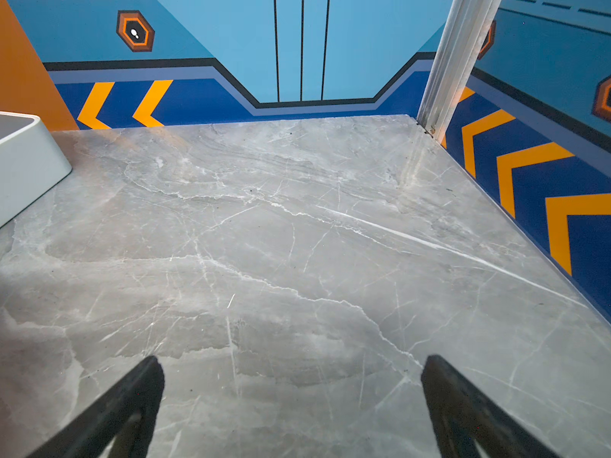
Prompt: Find the distance between the spot at pixel (255, 381) and the camera. Use cm. Return JSON.
Response: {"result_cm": 16.7}

Prompt: Which lies at a shorter distance from the camera: the spot at pixel (385, 122) or the spot at pixel (117, 145)? Return JSON.
Response: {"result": "spot at pixel (117, 145)"}

Prompt: Give me the range from the camera to the spot at pixel (231, 162). Use cm. Return JSON.
Response: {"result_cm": 33.0}

Prompt: Identify whichever of the spot at pixel (433, 258) and the spot at pixel (101, 154) lies farther from the camera. Return JSON.
Response: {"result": "spot at pixel (101, 154)"}

